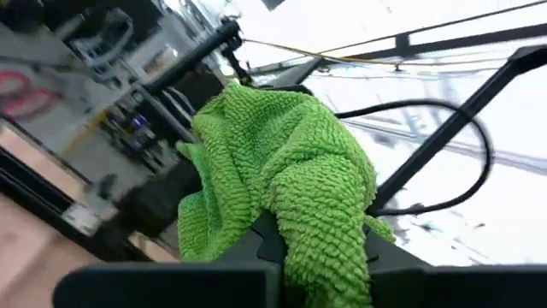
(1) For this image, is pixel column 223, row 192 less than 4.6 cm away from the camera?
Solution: nope
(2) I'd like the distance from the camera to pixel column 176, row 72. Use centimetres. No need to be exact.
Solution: 81 cm
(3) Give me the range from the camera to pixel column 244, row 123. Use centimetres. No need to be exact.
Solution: 13 cm
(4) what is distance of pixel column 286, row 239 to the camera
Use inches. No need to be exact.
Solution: 3 in
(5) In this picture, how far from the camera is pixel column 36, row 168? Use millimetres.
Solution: 524 mm
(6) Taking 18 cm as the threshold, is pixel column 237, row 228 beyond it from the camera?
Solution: nope
